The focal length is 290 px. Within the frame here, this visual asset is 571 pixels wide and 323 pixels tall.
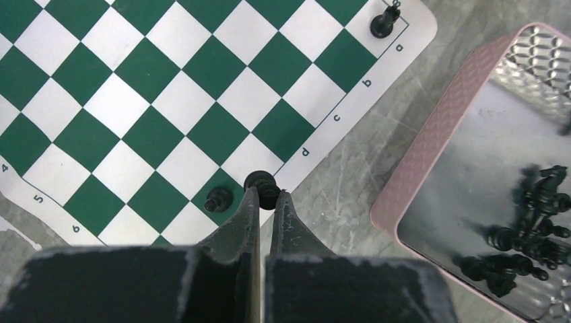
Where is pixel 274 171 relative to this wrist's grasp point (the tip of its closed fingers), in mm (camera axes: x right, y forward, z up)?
(-2, 86, 10)

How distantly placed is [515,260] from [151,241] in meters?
0.30

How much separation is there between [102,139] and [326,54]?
0.19 metres

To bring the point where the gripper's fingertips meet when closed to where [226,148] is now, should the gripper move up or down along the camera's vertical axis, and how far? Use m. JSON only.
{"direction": "up", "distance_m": 0.029}

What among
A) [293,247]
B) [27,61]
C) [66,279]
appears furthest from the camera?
[27,61]

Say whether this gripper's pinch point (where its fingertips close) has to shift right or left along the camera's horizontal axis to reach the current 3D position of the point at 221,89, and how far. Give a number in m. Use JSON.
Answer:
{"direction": "left", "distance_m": 0.044}

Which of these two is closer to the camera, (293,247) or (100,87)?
(293,247)

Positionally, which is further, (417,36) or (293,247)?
(417,36)

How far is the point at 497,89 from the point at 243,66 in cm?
20.4

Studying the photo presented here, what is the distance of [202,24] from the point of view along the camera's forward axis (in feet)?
0.75

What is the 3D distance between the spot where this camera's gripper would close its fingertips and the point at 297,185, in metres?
0.09

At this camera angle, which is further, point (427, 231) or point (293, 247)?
point (427, 231)

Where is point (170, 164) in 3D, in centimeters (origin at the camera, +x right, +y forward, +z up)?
(-9.2, 23.4, -0.1)

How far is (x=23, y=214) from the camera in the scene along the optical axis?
236 mm

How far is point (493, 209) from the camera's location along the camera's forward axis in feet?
0.78

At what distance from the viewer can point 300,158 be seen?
0.770 feet

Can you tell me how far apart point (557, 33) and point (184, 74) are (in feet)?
0.84

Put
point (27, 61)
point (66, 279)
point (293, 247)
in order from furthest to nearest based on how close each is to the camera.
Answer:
point (27, 61) → point (293, 247) → point (66, 279)

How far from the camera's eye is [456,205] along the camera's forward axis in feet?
0.78

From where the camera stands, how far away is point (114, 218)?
23.6 cm

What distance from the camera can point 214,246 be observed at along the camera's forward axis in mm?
78

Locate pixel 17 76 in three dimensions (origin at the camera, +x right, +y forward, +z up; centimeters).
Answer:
(-21.2, 22.8, 6.9)

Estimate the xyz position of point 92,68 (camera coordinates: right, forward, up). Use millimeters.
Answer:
(-153, 228, 75)

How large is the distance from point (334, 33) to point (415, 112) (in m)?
0.09

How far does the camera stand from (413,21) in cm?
23.0

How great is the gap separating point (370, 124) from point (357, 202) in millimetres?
65

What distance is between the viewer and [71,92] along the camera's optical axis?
229 mm
